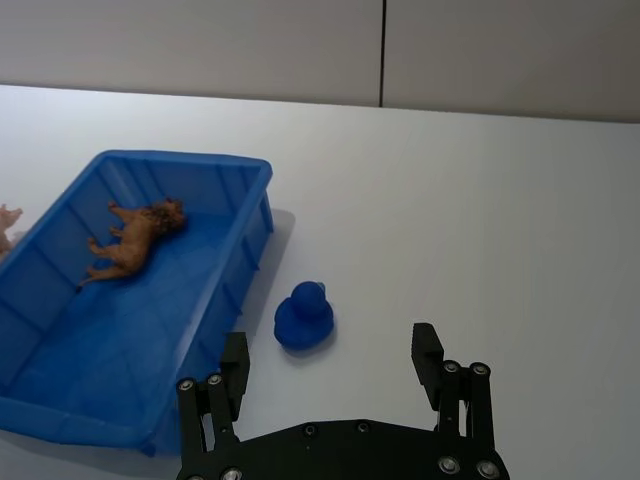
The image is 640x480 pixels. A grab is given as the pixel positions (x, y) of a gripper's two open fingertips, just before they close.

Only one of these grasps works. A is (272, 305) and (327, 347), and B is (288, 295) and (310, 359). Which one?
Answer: B

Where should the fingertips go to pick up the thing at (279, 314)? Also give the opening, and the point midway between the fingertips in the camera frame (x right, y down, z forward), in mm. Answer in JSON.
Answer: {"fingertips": [[284, 366], [329, 285]], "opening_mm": 77, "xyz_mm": [-7, 65, 309]}

